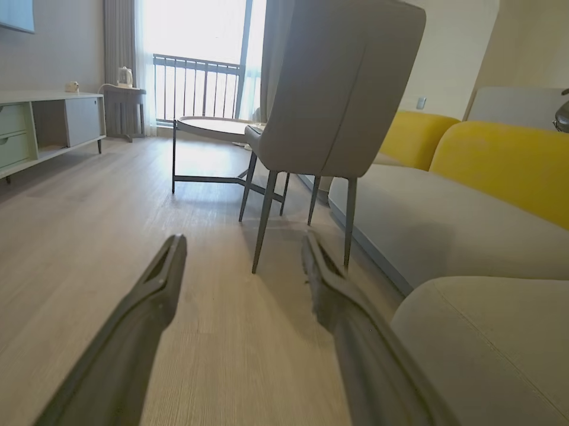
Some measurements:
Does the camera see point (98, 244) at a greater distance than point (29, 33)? nope
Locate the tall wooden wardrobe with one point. I don't see the tall wooden wardrobe anywhere in the frame.
